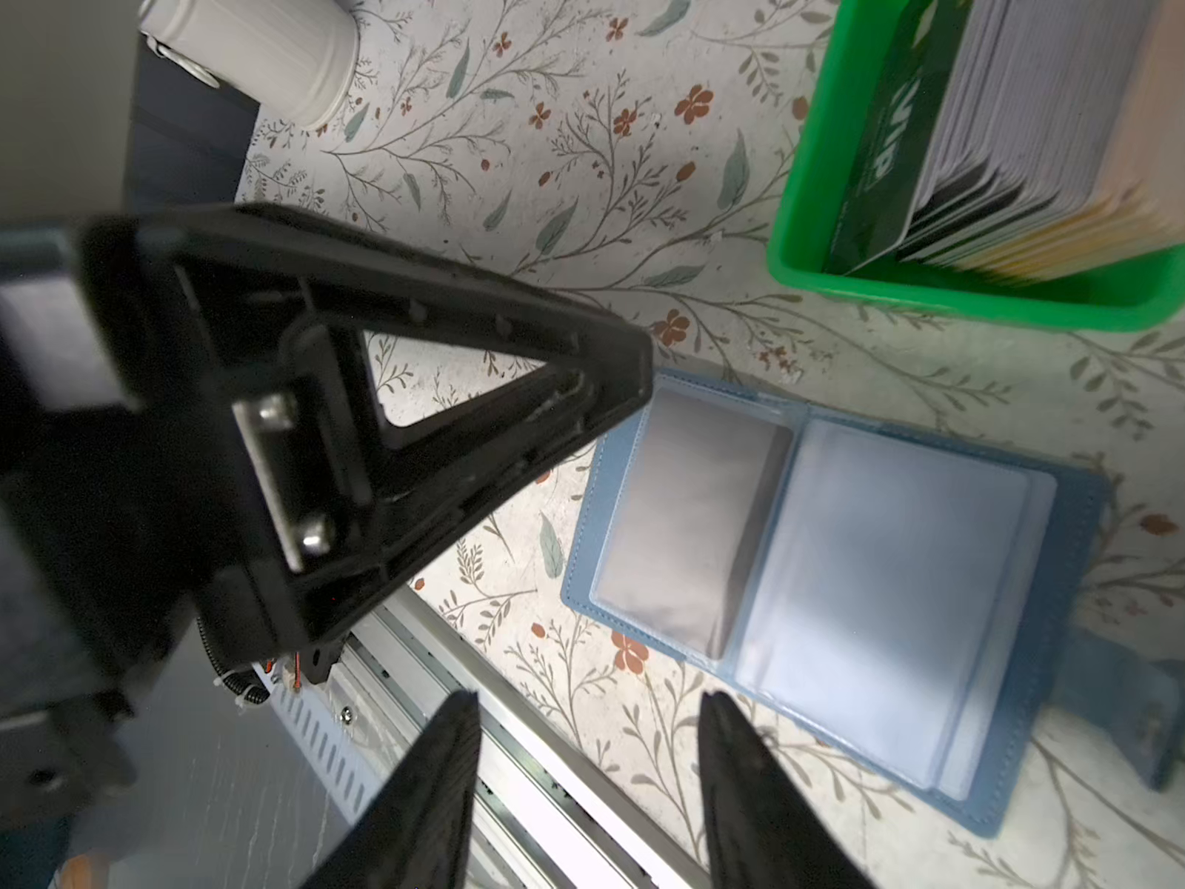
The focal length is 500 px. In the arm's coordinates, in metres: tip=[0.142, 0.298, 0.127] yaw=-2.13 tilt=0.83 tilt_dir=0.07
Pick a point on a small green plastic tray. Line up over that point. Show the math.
Small green plastic tray: pixel (1130, 294)
Spot straight below the gripper: (742, 626)
Offset right in the image: about 0.105 m
Offset up in the image: about 0.085 m
Image right, in the arm's axes = (cos(yaw), sin(yaw)) = (cos(-2.13), sin(-2.13)) = (-0.531, -0.848)
Image up, in the arm's axes = (-sin(yaw), cos(yaw)) = (0.848, -0.531)
Move = offset right * image right + offset up * image up = 0.105 * (-0.531, -0.848) + 0.085 * (0.848, -0.531) = (0.016, -0.134) m
Target = tip + move = (0.142, 0.298) + (0.016, -0.134) = (0.158, 0.164) m
Length of the move = sqrt(0.016^2 + (-0.134)^2) = 0.135 m
Lined up before moving (within 0.02 m)? 0.135 >= 0.02, so no
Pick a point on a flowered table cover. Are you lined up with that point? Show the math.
Flowered table cover: pixel (567, 143)
Spot straight below the gripper: (742, 626)
Offset right in the image: about -0.078 m
Offset up in the image: about 0.221 m
Image right, in the arm's axes = (cos(yaw), sin(yaw)) = (cos(-2.13), sin(-2.13)) = (-0.531, -0.848)
Image up, in the arm's axes = (-sin(yaw), cos(yaw)) = (0.848, -0.531)
Move = offset right * image right + offset up * image up = -0.078 * (-0.531, -0.848) + 0.221 * (0.848, -0.531) = (0.229, -0.051) m
Target = tip + move = (0.142, 0.298) + (0.229, -0.051) = (0.371, 0.247) m
Length of the move = sqrt(0.229^2 + (-0.051)^2) = 0.235 m
Lined up (within 0.02 m)? 0.235 >= 0.02, so no
